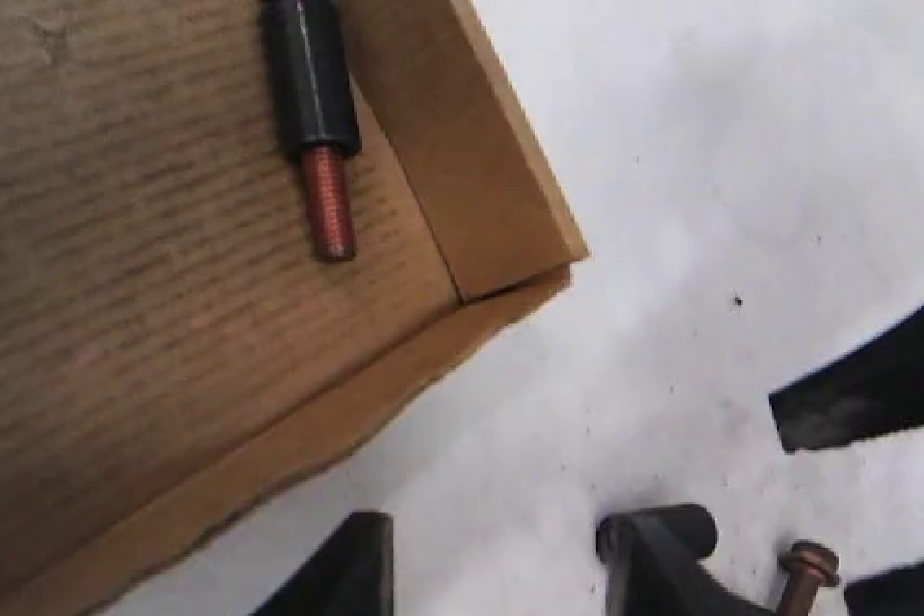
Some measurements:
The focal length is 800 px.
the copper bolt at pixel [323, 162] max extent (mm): 25
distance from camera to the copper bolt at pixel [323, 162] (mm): 176
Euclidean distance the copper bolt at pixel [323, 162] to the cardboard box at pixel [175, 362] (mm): 53
